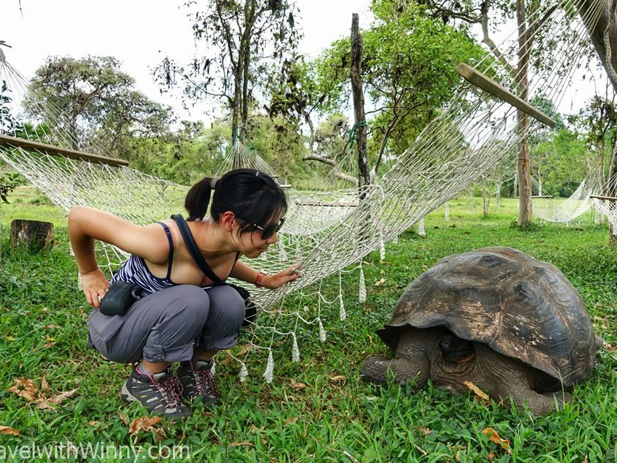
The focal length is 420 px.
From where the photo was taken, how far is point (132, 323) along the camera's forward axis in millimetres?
1366

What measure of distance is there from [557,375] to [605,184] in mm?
7692

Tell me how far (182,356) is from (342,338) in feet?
3.51

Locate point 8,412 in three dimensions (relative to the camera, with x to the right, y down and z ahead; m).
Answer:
(-1.01, 0.61, 1.44)

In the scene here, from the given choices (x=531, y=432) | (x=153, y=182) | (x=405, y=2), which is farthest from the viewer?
(x=405, y=2)

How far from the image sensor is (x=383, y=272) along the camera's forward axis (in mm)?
3794

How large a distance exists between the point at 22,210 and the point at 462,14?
1117 cm

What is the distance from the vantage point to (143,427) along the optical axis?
1.36 metres

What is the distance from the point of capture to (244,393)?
5.48 feet

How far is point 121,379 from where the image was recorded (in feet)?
5.80

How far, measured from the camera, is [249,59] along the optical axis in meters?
6.13

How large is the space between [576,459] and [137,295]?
1442mm

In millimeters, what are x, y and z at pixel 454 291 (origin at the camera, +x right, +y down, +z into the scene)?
(573, 236, 1616)

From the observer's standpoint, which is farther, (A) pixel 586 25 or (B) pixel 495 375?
(A) pixel 586 25

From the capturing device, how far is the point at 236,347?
2.14 meters

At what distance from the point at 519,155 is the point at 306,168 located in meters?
14.5

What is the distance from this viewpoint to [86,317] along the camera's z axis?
96.3 inches

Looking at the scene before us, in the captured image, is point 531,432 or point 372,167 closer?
point 531,432

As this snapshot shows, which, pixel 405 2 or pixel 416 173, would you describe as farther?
pixel 405 2

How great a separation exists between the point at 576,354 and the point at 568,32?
1.72 meters

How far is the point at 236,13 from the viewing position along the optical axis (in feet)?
19.7

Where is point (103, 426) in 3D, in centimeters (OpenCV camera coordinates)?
(-67, 64, 139)

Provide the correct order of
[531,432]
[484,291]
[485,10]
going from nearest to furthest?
[531,432], [484,291], [485,10]
